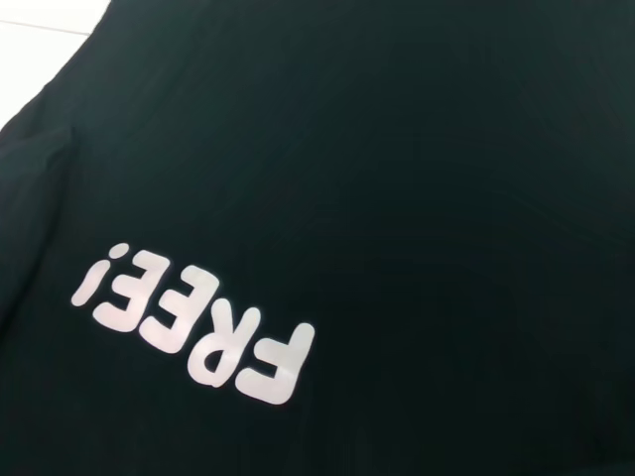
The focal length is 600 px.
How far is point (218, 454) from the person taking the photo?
0.313 m

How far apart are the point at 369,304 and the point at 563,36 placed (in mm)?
212

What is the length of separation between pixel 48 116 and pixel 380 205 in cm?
32.8

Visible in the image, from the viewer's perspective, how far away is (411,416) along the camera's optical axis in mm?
291

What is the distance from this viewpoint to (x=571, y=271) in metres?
0.302

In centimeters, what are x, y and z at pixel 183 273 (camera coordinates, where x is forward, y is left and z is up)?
(38.4, 9.0, -2.2)

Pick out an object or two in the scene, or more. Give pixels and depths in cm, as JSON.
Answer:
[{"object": "cream lettering", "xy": [191, 320], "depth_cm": 36.3}]

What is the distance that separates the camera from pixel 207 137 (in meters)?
0.444

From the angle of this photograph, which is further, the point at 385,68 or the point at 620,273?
the point at 385,68

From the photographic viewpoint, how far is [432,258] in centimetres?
33.2

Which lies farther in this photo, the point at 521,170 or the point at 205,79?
the point at 205,79

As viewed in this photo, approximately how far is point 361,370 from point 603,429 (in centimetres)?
11.4

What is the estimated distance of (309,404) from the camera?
0.312 m

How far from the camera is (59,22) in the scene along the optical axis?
60.5cm

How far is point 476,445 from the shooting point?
0.903ft

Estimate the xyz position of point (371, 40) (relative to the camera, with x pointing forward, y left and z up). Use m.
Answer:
(0.439, -0.035, 0.145)

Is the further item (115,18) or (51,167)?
(115,18)

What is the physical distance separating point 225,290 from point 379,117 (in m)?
0.151
